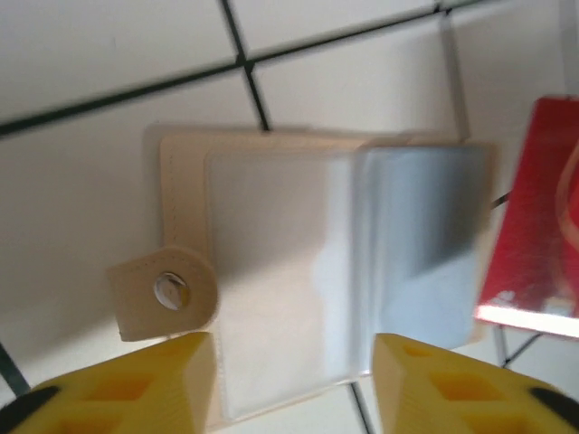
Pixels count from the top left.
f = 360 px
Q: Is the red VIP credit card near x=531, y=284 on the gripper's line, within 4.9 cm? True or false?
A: False
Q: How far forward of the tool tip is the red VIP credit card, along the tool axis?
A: About 3.6 cm
